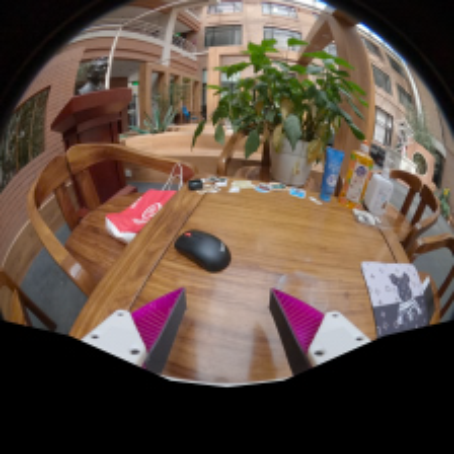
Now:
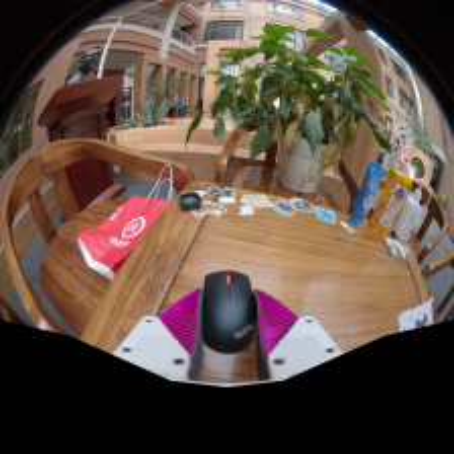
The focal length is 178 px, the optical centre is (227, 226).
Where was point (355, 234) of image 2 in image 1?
[323, 206]
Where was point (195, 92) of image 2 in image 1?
[199, 98]
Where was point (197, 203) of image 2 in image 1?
[200, 186]
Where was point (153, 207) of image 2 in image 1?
[167, 196]
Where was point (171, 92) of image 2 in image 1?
[175, 99]
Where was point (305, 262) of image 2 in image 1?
[271, 217]
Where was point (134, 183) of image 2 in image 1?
[145, 185]
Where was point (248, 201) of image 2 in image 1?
[236, 184]
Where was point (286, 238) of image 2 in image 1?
[260, 204]
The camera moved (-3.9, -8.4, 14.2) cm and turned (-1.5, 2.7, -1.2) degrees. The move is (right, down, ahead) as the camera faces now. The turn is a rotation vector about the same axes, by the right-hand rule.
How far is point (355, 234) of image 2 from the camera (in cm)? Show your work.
In image 1: (323, 206)
Lens distortion: too large to triangulate
Estimated depth ≈ 32.4 cm
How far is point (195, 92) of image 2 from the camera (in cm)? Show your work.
In image 1: (199, 98)
Lens distortion: too large to triangulate
Estimated depth ≈ 508.5 cm
